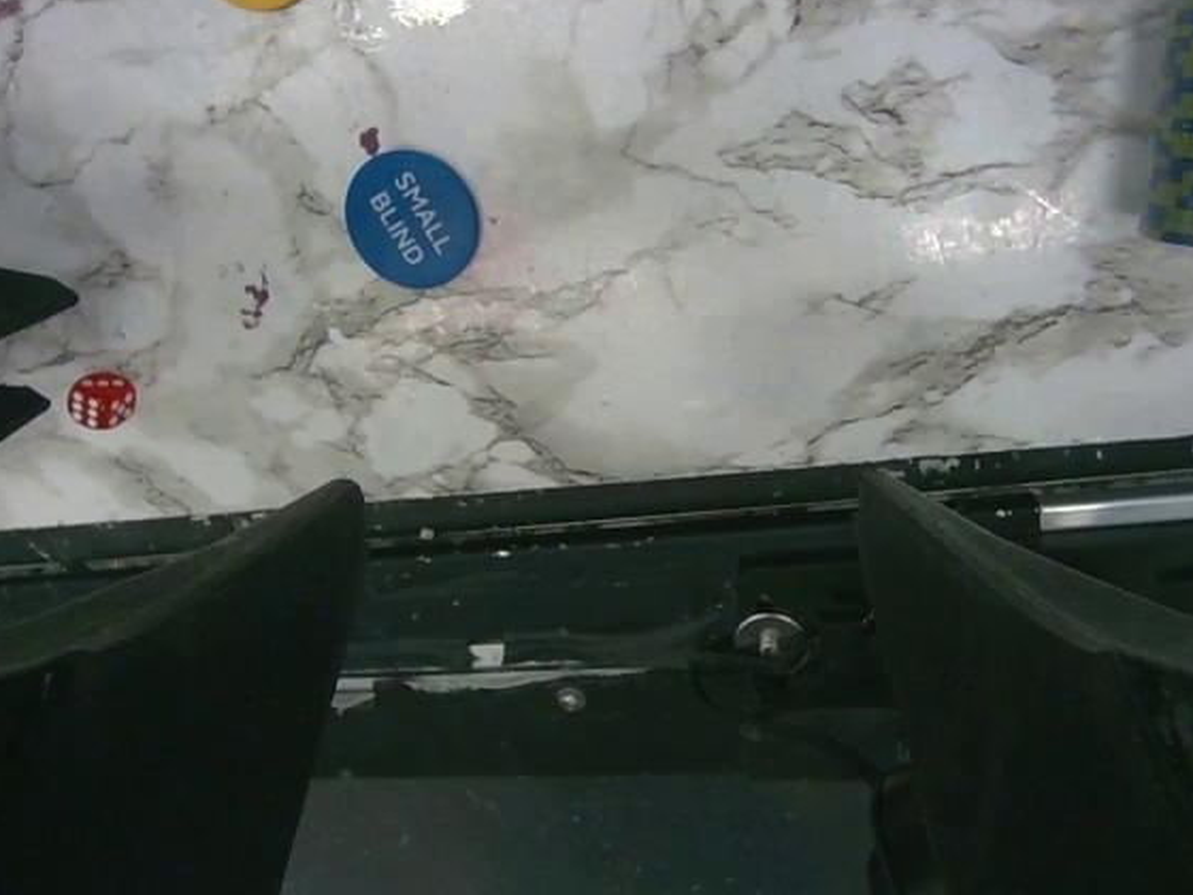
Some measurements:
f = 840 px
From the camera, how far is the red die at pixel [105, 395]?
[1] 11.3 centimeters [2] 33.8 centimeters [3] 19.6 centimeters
[2] 33.8 centimeters
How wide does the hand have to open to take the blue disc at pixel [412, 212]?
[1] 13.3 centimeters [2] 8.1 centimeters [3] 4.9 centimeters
[3] 4.9 centimeters
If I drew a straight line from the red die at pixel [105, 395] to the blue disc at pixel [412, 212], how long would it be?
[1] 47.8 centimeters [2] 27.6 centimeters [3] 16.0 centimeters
[3] 16.0 centimeters
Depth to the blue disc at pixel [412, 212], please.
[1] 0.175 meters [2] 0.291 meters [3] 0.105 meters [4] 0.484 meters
[2] 0.291 meters
